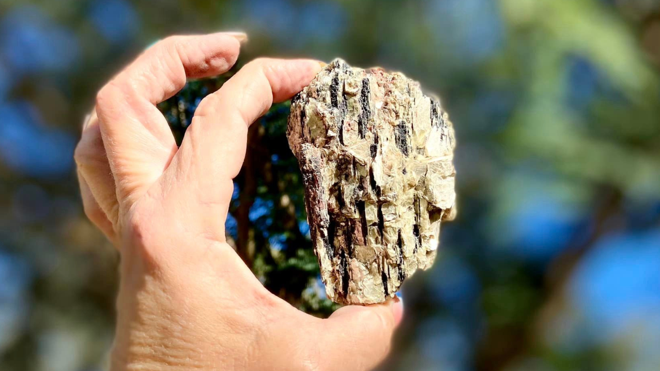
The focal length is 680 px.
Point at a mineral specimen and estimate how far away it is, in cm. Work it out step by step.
Pixel: (372, 178)
Endpoints: (362, 69), (382, 301)
Span in pixels = sqrt((382 - 362)^2 + (301 - 69)^2) = 233 px
Physical span: about 7.6 cm
Depth = focal length * physical span / span in pixels = 680 * 7.6 / 233 = 22.2 cm
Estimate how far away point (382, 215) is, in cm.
21.8
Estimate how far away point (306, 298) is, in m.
0.256
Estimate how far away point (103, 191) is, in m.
0.224
